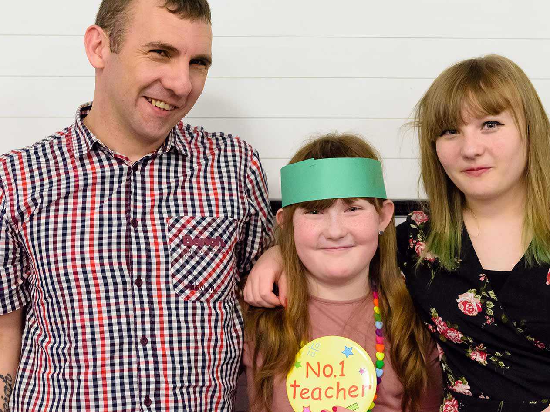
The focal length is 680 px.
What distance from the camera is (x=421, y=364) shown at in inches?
58.5

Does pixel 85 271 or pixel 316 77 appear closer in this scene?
pixel 85 271

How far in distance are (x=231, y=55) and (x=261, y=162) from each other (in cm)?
30

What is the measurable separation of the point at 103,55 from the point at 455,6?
0.97 meters

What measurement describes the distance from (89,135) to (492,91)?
83 cm

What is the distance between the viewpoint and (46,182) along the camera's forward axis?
1.40 m

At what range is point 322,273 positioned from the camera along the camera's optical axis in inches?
55.9

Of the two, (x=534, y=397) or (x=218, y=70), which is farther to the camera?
(x=218, y=70)

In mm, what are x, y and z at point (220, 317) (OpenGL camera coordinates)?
(-116, -237, -1433)

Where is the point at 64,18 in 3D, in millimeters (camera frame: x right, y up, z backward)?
(-553, 494, -1800)

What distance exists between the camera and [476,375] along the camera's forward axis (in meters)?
1.43

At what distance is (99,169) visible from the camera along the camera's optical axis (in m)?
1.41

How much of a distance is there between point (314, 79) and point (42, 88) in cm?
72

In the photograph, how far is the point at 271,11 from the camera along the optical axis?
1.82 meters

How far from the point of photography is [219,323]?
1.43m

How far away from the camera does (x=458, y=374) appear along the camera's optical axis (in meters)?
1.45

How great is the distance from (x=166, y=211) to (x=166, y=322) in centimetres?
23

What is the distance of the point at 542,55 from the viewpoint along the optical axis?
6.11 feet

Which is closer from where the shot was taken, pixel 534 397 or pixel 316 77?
pixel 534 397

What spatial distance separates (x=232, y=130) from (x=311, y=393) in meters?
0.75

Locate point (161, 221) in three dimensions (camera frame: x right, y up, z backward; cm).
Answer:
(-23, -3, -141)
